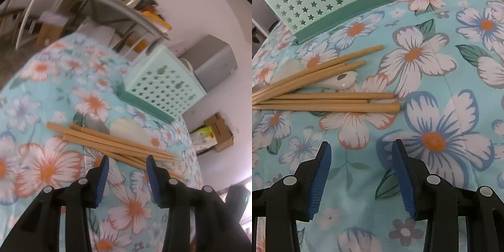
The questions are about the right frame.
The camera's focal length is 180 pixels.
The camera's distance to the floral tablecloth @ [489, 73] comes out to 11.3 cm.
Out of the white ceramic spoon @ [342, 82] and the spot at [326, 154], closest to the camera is the spot at [326, 154].
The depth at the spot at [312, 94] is 16.7 cm.
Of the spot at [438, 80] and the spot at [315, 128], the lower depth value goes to the spot at [438, 80].
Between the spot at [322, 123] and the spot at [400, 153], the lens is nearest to the spot at [400, 153].
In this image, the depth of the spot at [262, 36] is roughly 116.8 cm.
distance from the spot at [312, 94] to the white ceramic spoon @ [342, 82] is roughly 3.3 cm
